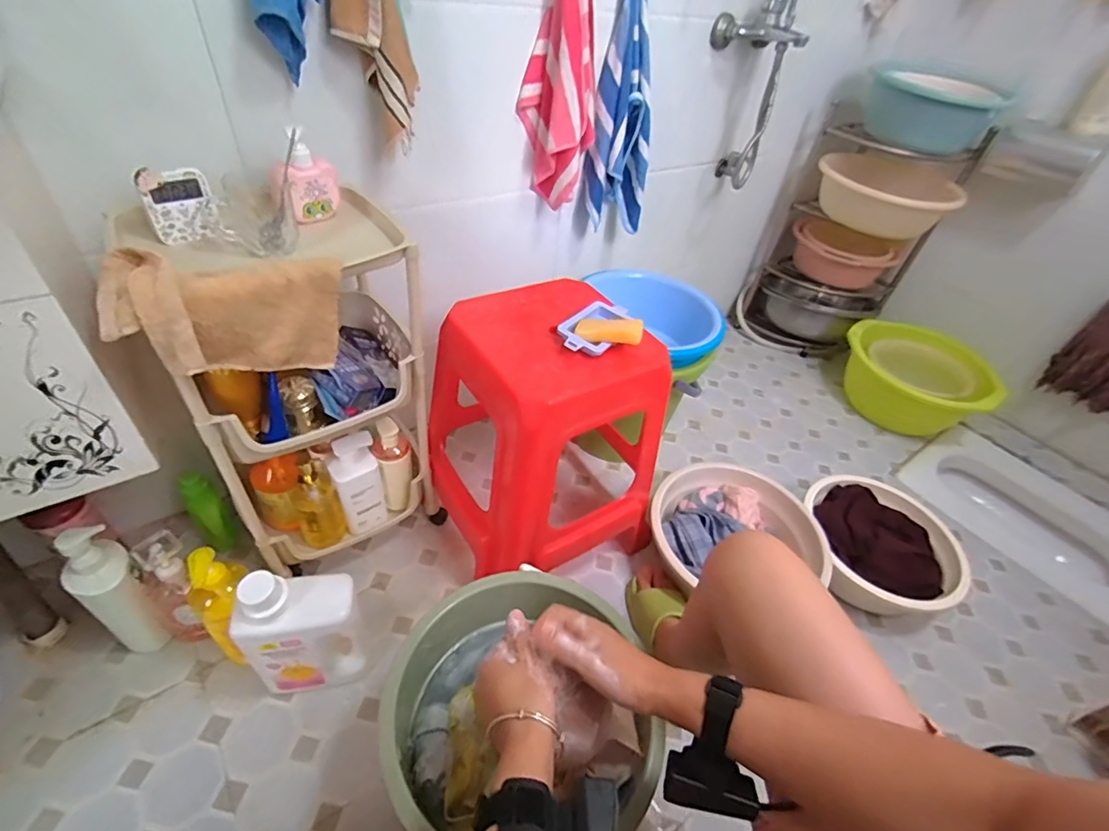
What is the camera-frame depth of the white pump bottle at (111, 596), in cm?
75.6
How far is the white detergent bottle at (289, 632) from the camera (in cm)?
74.7
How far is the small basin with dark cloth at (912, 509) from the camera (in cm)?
109.0
